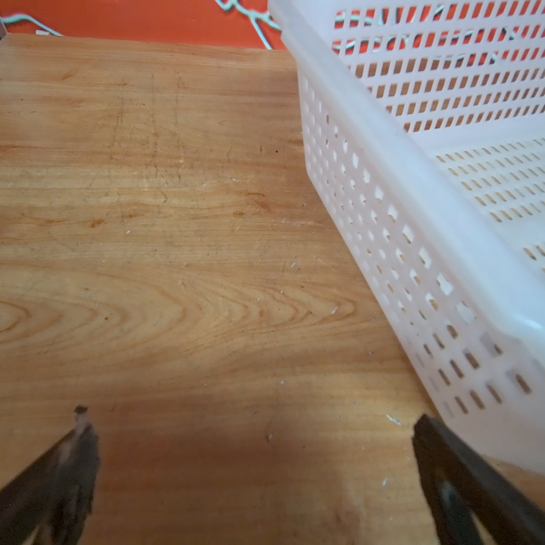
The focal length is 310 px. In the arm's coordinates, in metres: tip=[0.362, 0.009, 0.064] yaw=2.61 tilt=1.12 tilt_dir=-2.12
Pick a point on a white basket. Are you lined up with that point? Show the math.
White basket: at (527, 290)
Where the gripper would land, going straight down: (240, 458)
Gap right in the picture ≈ 0.064 m
Gap up in the picture ≈ 0.020 m
Picture right, in the arm's axes = (cos(yaw), sin(yaw)) = (cos(2.61), sin(2.61)) = (-0.862, 0.507)
Picture up, in the arm's axes = (-sin(yaw), cos(yaw)) = (-0.507, -0.862)
Move = gap right * picture right + gap up * picture up = 0.064 * (-0.862, 0.507) + 0.020 * (-0.507, -0.862) = (-0.065, 0.015) m
Target = tip + move = (0.362, 0.009) + (-0.065, 0.015) = (0.297, 0.024) m
Distance to move = sqrt((-0.065)^2 + 0.015^2) = 0.067 m
Lined up (within 0.02 m)? 0.067 >= 0.02, so no
